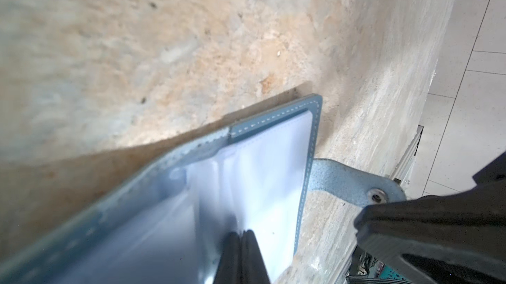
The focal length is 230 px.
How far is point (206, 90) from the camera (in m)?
0.071
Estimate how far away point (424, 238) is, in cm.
8.2
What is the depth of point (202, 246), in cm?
8.2
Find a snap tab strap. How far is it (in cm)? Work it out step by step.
Location: (333, 174)
Edges: (351, 205), (362, 170)
Size in the image = √((362 − 351)² + (205 − 170)²) = 37 px
Real size ≈ 1.8 cm
Depth = focal length × real size ÷ size in the image = 230 × 1.8 ÷ 37 = 11.2 cm
